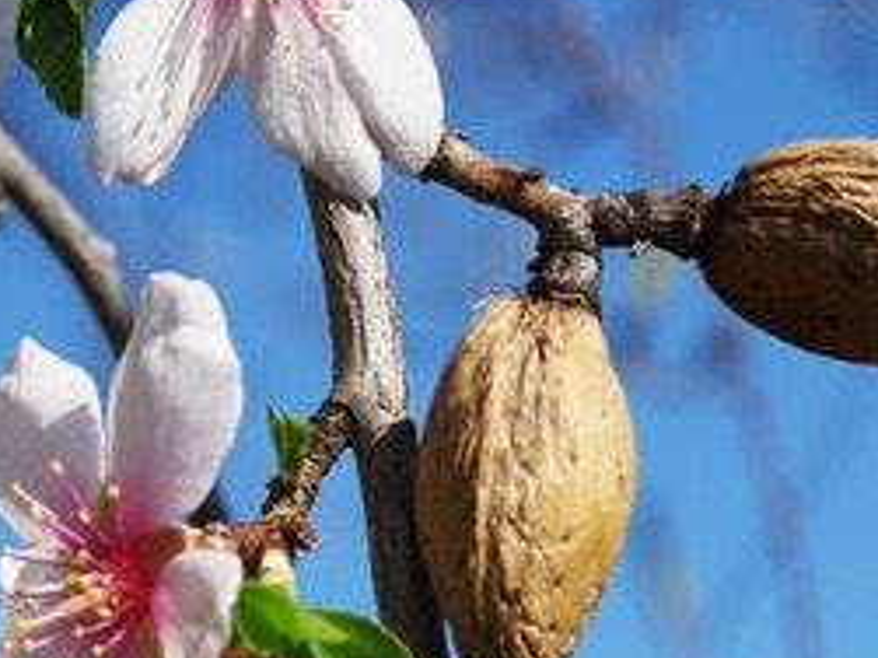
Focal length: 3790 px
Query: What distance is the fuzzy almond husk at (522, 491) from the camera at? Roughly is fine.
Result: 27cm.
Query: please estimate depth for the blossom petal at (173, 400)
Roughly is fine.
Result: 30cm.
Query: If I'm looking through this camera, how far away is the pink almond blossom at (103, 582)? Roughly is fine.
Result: 31cm.
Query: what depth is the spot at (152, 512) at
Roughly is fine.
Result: 31cm.
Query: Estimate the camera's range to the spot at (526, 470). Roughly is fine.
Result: 28cm.
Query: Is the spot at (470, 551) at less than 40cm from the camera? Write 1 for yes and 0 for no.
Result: 1
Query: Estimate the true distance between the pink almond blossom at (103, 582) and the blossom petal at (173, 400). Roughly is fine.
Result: 2cm.
